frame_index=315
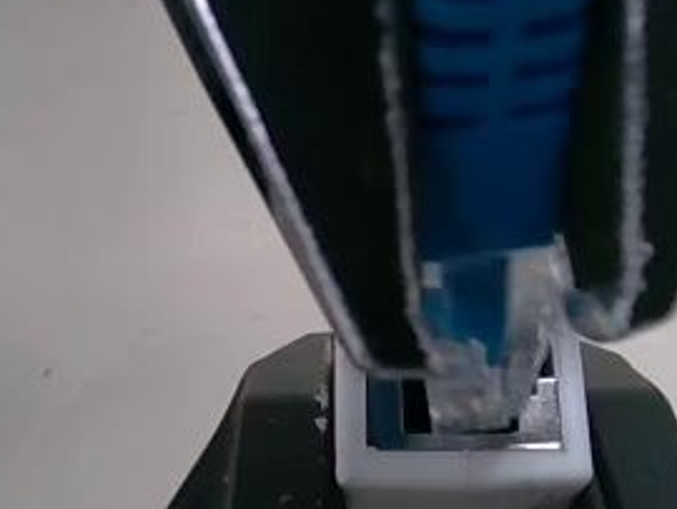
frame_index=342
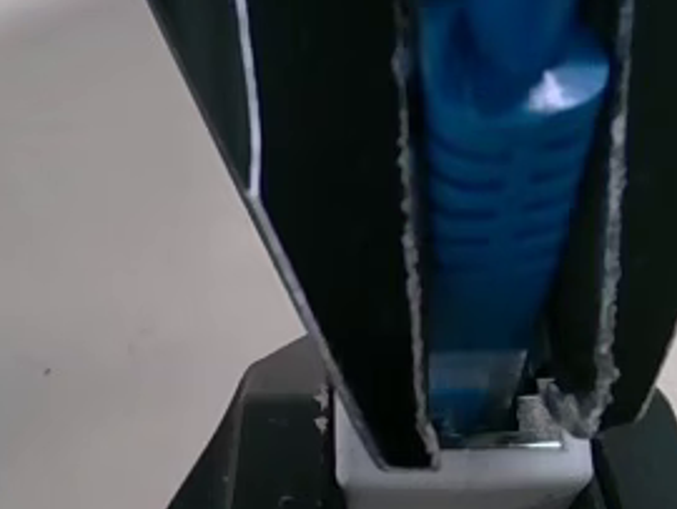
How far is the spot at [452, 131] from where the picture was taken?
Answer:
5.2 cm
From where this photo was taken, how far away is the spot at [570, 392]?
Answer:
6.3 cm
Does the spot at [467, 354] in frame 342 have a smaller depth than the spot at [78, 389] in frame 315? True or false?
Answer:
True
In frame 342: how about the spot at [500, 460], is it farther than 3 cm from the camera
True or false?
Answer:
True
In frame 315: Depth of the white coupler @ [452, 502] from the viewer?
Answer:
7.2 cm
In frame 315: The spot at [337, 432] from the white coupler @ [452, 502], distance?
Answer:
1.0 cm
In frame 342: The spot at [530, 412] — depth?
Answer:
6.9 cm
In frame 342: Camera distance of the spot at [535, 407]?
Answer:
6.9 cm
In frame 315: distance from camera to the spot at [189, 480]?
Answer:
7.2 cm
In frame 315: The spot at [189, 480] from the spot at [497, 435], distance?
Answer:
2.3 cm
